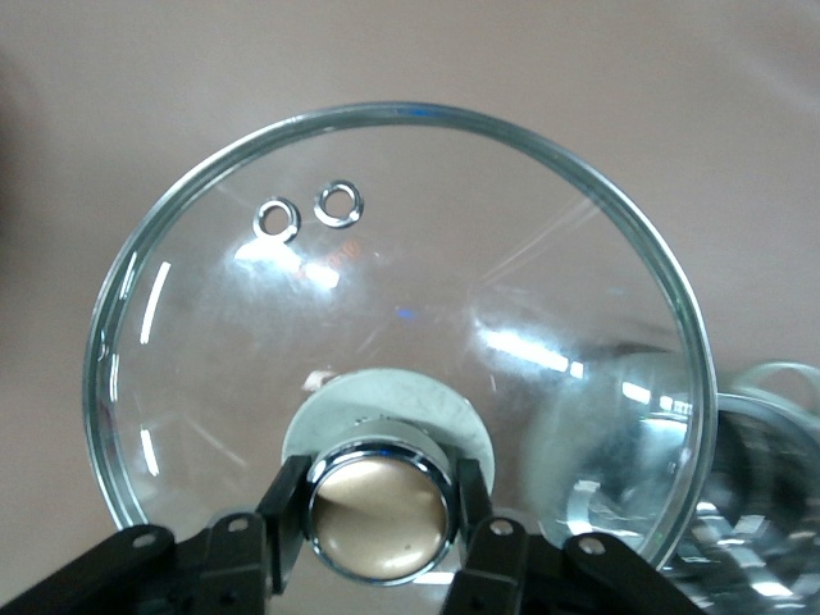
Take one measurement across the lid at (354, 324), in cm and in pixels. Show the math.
True size ≈ 23.3 cm
Edge pixels: (94, 310), (706, 343)
Apparent size = √((706 - 94)² + (343 - 310)²) = 613 px
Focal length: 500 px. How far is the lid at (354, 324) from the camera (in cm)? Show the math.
Distance = focal length · true size / apparent size = 500 · 23.3 / 613 = 19.0 cm
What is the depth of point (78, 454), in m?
0.583
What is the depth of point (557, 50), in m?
0.466
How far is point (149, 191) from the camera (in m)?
0.524
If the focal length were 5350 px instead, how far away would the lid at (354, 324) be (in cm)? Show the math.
Distance = focal length · true size / apparent size = 5350 · 23.3 / 613 = 203.4 cm
